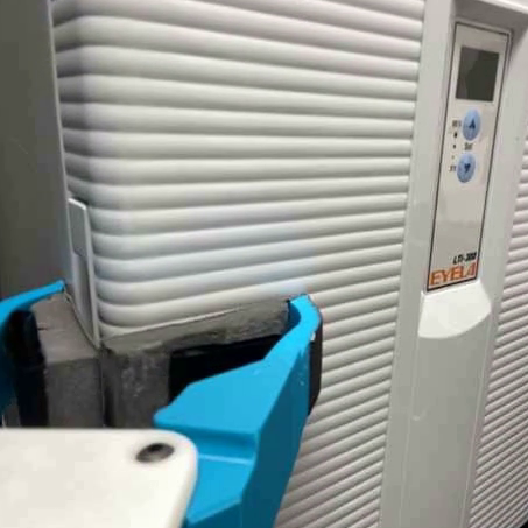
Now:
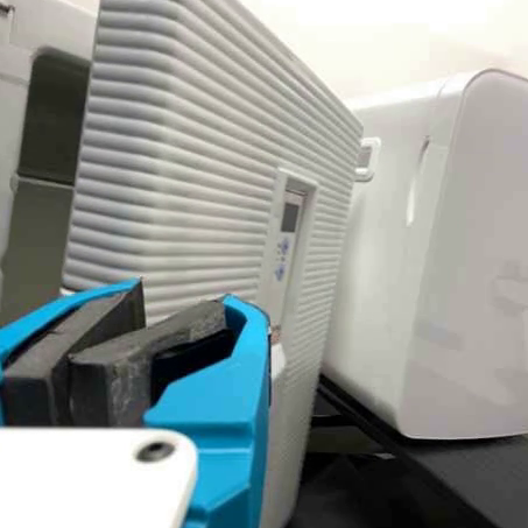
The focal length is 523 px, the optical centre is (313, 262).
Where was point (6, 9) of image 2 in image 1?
out of view
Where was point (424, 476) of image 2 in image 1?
out of view
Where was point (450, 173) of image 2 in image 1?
out of view
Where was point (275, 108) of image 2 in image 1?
out of view
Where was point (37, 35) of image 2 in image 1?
out of view
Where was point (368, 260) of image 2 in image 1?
out of view
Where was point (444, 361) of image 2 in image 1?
out of view
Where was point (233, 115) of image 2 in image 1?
out of view
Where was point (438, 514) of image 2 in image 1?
out of view
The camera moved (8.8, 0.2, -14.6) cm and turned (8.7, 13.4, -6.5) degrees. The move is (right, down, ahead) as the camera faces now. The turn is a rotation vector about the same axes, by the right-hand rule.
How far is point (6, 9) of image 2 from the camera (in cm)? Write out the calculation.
In image 1: out of view, so can't triangulate
Depth: about 28.1 cm
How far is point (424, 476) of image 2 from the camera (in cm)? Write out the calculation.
In image 1: out of view, so can't triangulate
Depth: about 47.1 cm
